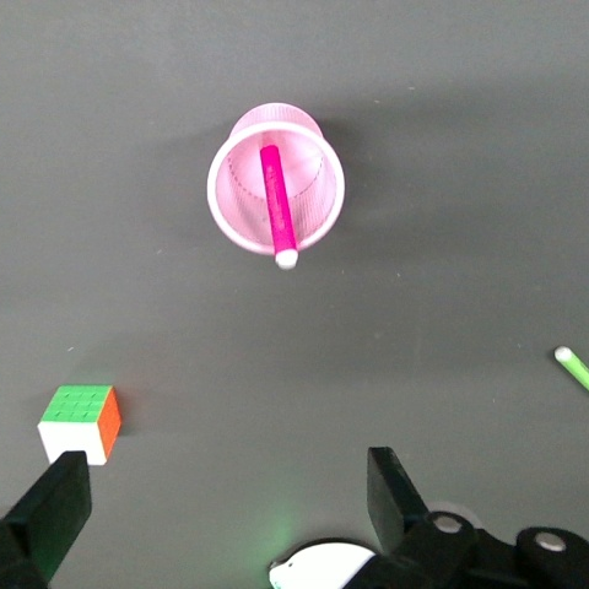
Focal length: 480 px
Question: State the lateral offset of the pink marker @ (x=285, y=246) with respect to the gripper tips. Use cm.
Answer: 2.7 cm right

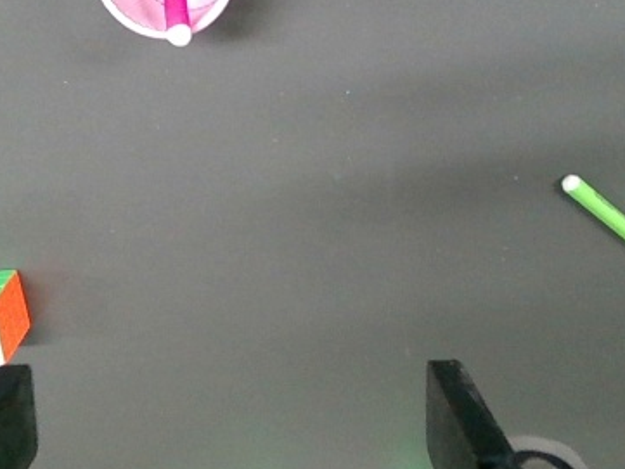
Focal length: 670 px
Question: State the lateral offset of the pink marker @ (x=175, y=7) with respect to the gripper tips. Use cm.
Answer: 5.2 cm left

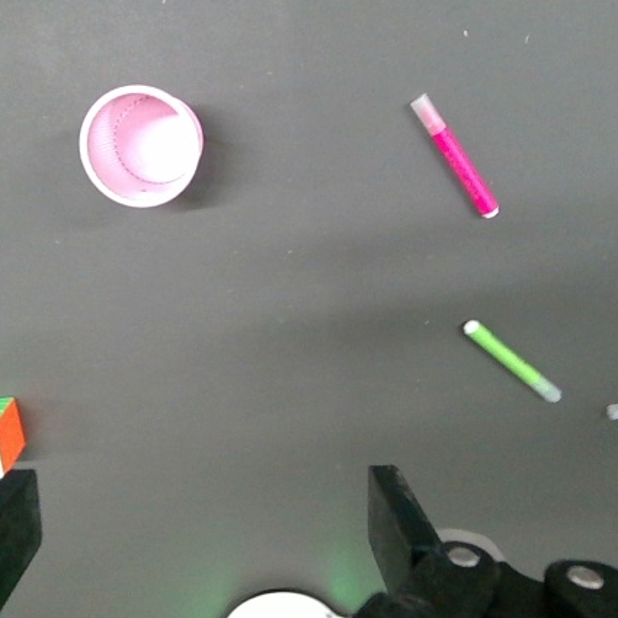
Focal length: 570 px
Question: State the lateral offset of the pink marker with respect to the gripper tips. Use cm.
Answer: 19.4 cm right

